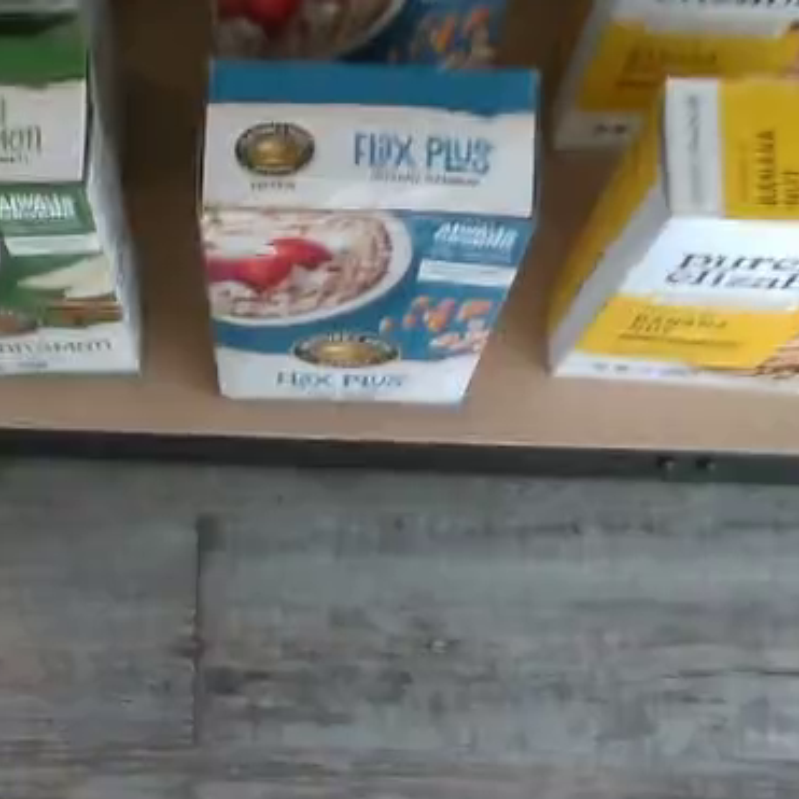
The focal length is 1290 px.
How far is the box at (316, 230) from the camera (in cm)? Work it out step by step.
Physical size ~ 12.1 cm
Edges: (202, 227), (527, 238)
Size in pixels = sqrt((527 - 202)**2 + (238 - 227)**2) = 325 px
Distance = focal length * physical size / size in pixels = 1290 * 12.1 / 325 = 48.0 cm
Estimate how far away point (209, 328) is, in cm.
68.3
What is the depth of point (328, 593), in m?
0.733
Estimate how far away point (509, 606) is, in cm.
72.7
